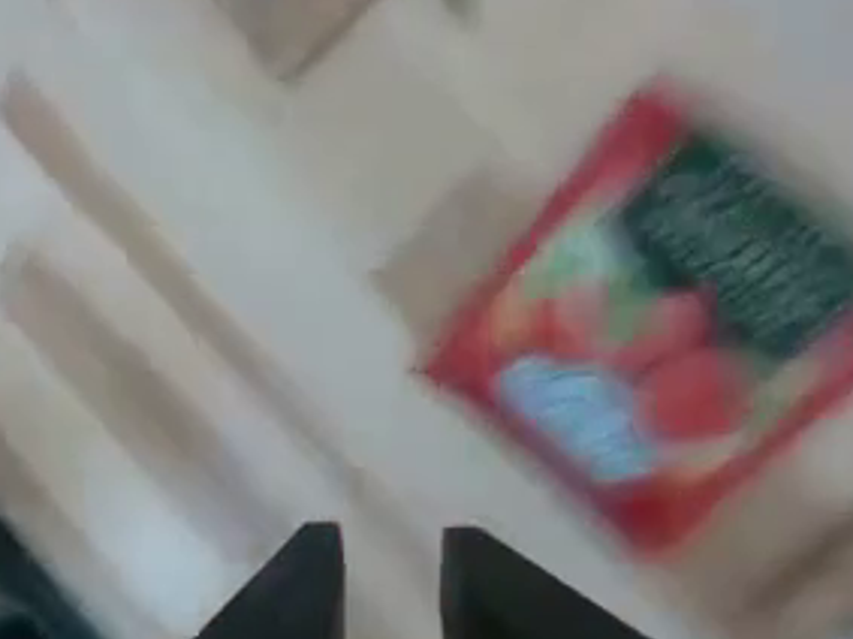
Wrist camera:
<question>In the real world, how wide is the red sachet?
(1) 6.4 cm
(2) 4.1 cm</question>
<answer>1</answer>
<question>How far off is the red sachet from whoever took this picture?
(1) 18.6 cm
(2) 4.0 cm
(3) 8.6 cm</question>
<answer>1</answer>
